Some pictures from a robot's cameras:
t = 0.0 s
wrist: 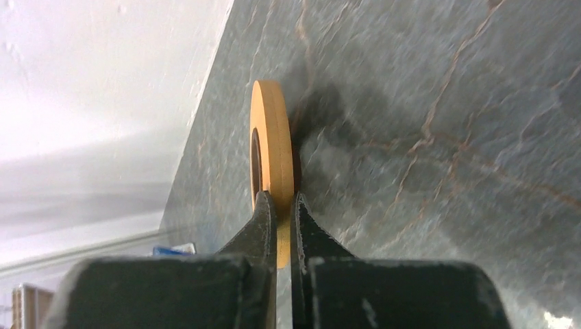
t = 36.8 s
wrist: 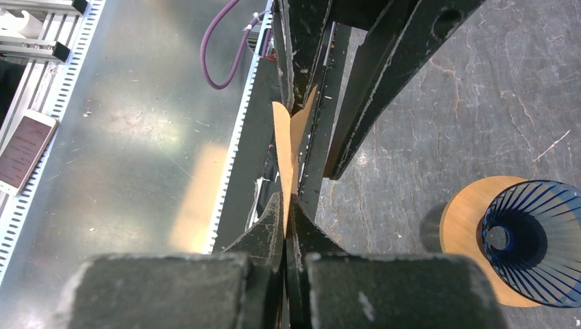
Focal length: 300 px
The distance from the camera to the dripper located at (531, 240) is 276mm.
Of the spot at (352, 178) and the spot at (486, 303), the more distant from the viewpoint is the spot at (352, 178).
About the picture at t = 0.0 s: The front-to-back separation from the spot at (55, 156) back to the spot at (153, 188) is 216mm.
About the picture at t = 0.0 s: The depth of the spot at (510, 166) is 109mm.
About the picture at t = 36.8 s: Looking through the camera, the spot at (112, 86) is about 546mm away.
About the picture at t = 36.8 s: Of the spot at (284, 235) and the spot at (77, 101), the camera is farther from the spot at (77, 101).
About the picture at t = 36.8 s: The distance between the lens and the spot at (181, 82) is 525mm.
